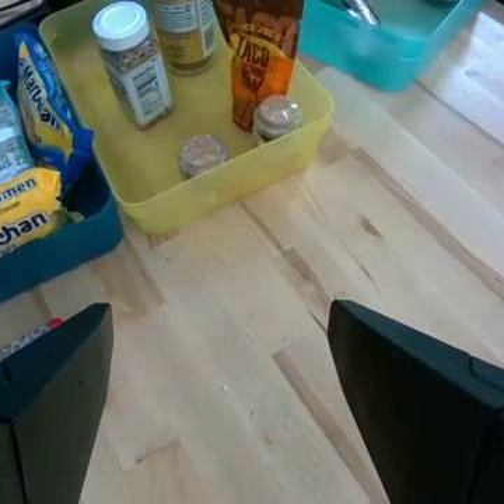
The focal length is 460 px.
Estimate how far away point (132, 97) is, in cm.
40.9
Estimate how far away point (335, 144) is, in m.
0.414
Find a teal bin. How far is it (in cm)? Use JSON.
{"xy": [384, 53], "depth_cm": 39.7}
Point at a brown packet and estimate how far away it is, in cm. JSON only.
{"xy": [261, 21], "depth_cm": 34.7}
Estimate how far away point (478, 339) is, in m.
0.322
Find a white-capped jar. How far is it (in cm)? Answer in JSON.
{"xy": [129, 49], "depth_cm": 36.8}
